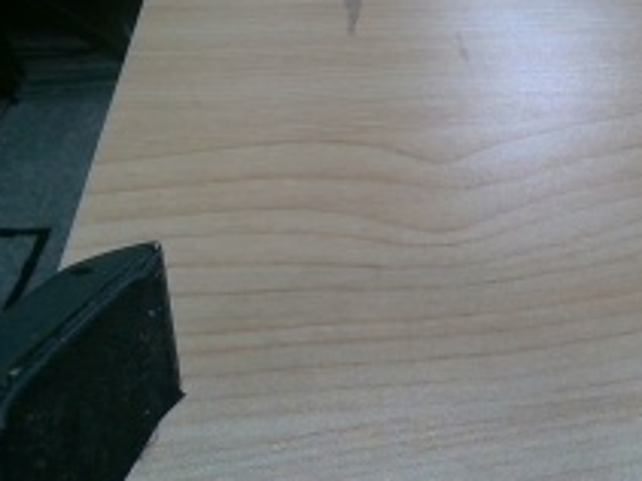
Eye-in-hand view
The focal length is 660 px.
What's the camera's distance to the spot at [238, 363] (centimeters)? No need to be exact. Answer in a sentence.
From the lens, the spot at [238, 363] is about 16 cm away.

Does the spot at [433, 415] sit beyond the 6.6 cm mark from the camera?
Yes.

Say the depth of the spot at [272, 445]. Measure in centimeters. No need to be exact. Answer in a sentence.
From the viewpoint of this photo, the spot at [272, 445] is 15 cm away.

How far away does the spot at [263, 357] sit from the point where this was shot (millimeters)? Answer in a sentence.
Looking through the camera, the spot at [263, 357] is about 160 mm away.

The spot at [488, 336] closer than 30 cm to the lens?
Yes.

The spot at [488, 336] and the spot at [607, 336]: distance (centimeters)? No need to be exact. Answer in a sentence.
A straight line from the spot at [488, 336] to the spot at [607, 336] would be 3 cm long.

